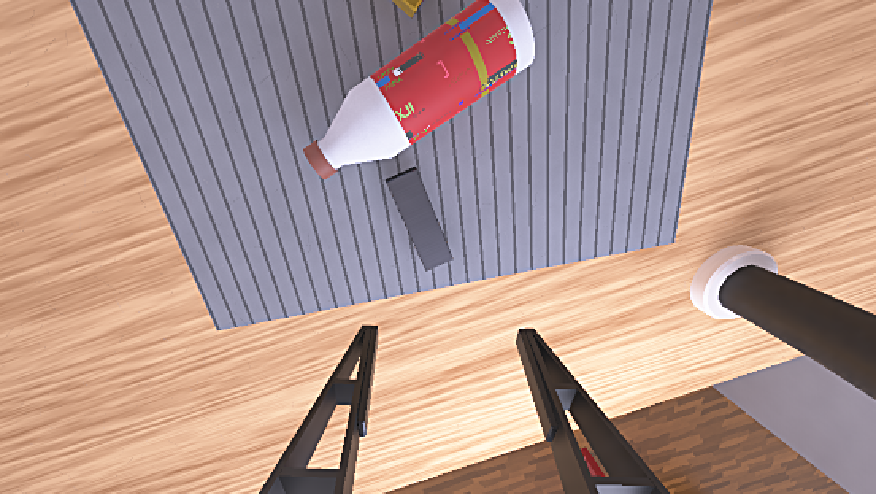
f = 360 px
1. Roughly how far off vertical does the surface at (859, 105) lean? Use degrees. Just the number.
90
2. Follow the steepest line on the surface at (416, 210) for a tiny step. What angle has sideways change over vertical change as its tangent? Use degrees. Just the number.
90
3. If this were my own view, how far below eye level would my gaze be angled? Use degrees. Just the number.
67
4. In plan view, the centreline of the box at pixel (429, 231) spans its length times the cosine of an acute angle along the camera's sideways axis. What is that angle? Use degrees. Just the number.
69
